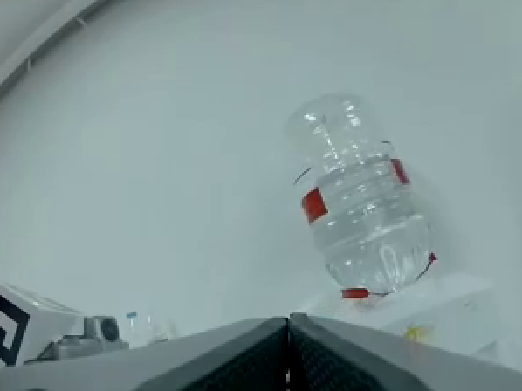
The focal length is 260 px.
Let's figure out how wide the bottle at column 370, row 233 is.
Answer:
22.6 centimeters
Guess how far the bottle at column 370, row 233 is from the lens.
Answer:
48.3 centimeters
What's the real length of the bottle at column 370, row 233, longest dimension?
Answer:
42.7 centimeters
